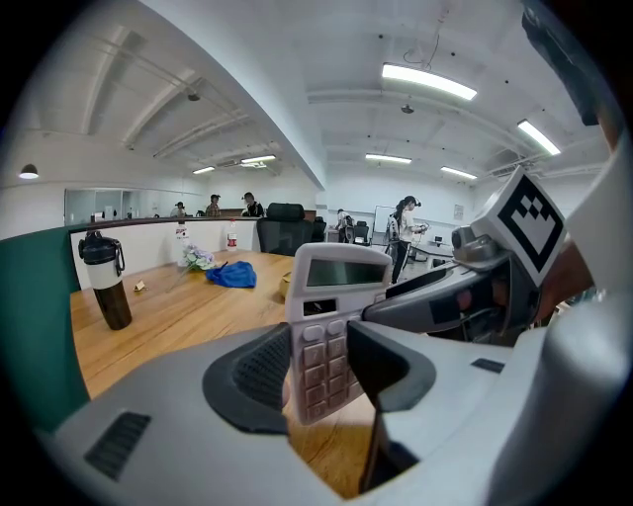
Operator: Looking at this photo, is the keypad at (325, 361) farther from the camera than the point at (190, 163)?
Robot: No.
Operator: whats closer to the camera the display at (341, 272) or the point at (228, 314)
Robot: The display at (341, 272).
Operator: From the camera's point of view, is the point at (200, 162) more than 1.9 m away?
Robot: Yes.
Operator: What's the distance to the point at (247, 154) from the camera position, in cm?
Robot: 396.9 cm.
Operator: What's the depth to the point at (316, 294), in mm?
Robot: 100 mm.
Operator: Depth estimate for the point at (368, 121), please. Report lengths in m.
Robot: 2.509 m.
